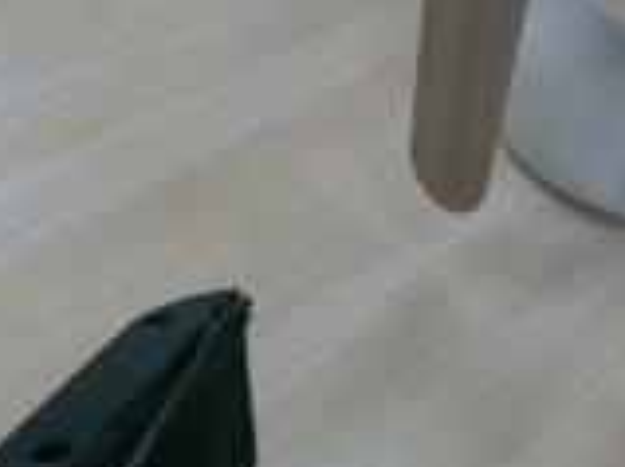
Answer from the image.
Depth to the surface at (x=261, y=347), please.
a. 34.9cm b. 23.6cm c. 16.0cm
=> c. 16.0cm
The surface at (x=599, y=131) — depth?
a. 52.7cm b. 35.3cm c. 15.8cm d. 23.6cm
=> c. 15.8cm
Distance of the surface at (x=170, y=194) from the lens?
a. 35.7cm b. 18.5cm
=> b. 18.5cm
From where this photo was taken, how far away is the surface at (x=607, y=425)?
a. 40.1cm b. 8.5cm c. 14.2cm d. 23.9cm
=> c. 14.2cm
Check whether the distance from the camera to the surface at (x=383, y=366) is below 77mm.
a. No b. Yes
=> a. No
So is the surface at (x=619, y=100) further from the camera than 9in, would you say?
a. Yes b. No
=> b. No
